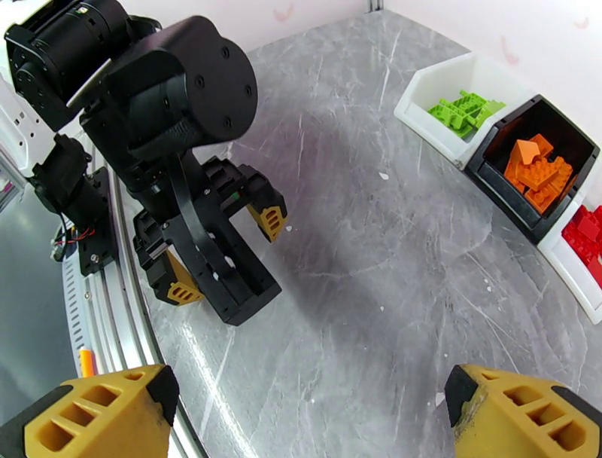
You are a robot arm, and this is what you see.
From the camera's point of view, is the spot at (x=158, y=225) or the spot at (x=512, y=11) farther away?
the spot at (x=512, y=11)
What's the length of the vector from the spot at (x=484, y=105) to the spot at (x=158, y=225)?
38.4 centimeters
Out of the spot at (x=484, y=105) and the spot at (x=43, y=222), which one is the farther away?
the spot at (x=43, y=222)
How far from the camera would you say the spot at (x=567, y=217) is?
23.2 centimeters
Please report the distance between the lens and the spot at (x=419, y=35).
54.5 centimeters
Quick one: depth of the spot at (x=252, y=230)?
34.7 centimeters
